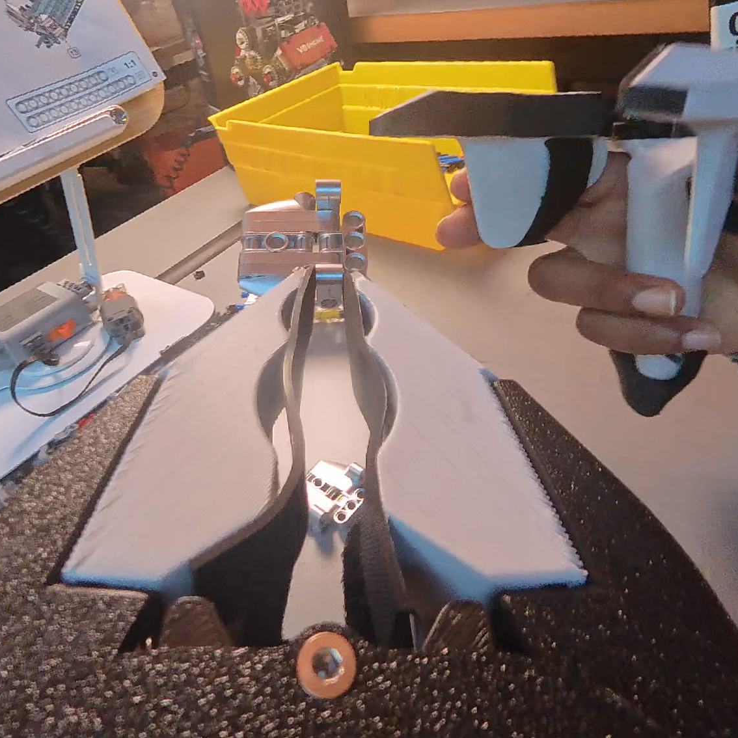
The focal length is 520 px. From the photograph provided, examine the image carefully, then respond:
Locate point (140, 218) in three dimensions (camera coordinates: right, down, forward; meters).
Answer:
(-0.279, -0.182, 0.608)

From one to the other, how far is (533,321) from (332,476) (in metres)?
0.19

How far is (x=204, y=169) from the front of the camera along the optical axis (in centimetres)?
205.0

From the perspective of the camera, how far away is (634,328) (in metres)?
0.21

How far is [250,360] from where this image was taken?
99 mm

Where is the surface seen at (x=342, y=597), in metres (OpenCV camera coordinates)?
(-0.013, 0.106, 0.252)

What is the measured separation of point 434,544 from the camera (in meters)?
0.07

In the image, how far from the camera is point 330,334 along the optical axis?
40.0cm

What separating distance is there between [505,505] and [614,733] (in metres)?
0.03

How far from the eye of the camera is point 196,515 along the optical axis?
0.235 feet

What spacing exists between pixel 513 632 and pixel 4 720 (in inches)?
2.09

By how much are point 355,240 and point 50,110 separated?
0.29 m

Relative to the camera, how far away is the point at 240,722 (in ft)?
0.16

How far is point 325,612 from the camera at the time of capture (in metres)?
0.25

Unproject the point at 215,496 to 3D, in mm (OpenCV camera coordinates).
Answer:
(-22, 18, 74)

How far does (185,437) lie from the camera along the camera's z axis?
0.08 meters
